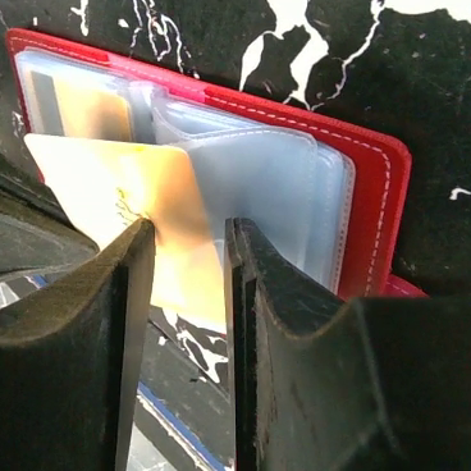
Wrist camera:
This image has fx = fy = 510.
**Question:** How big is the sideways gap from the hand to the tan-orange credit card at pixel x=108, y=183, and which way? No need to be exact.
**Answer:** left by 2 cm

